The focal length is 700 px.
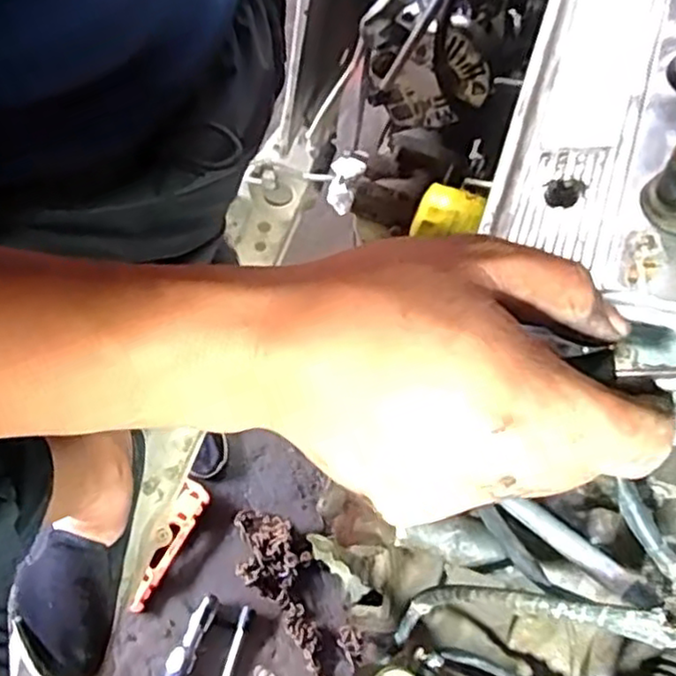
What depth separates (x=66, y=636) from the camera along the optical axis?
2.066 ft

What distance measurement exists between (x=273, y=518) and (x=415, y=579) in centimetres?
72.6

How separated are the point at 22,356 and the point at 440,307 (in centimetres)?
13.4

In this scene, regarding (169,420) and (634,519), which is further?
(634,519)

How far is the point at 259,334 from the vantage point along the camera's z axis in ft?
0.750

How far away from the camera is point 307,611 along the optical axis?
115.8cm

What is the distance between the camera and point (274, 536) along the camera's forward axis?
120.5 centimetres

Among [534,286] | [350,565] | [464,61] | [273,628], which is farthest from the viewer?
[273,628]

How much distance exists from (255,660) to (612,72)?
39.23 inches

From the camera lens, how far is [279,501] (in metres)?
1.269

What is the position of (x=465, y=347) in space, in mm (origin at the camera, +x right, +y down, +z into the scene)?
(38, 4, 222)

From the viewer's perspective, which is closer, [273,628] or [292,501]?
[273,628]

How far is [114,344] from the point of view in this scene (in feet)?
0.720

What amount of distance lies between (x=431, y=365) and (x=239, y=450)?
3.673 ft

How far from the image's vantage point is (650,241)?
35.7 centimetres

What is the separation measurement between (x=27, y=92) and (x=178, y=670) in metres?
0.996

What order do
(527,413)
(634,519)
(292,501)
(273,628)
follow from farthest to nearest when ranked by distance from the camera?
1. (292,501)
2. (273,628)
3. (634,519)
4. (527,413)

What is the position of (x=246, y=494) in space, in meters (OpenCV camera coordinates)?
(-0.171, 0.290, 1.260)

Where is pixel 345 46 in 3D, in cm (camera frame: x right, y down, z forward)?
(0.4, -34.4, 87.6)

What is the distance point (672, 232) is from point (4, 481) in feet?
1.203

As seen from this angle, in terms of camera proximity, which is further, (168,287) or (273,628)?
(273,628)

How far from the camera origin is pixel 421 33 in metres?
0.674

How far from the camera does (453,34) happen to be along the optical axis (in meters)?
0.673
